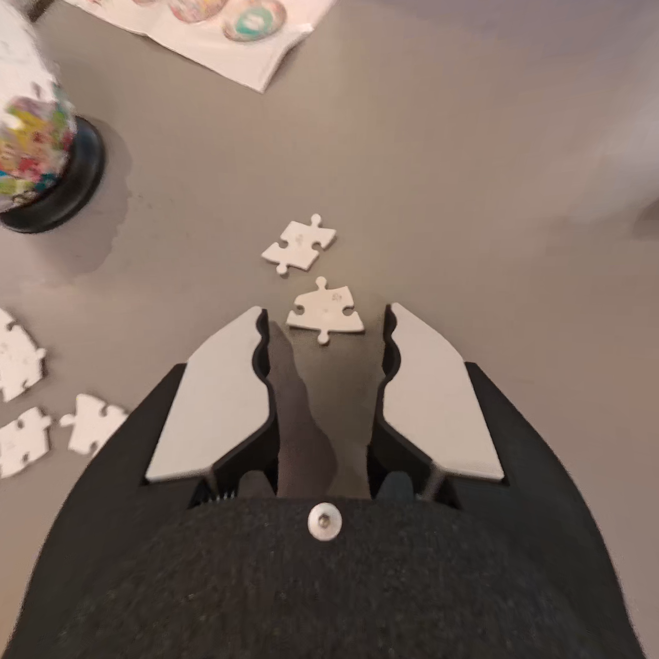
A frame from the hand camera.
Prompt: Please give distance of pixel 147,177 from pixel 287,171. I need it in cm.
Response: The distance is about 9.6 cm.

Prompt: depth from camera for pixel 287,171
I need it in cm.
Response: Its depth is about 17.1 cm.

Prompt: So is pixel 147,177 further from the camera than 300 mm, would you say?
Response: No.

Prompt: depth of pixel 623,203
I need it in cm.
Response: Approximately 14.3 cm.

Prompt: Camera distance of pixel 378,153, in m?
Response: It's 0.166 m away.

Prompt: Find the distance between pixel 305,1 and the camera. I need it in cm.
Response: Around 19.6 cm.

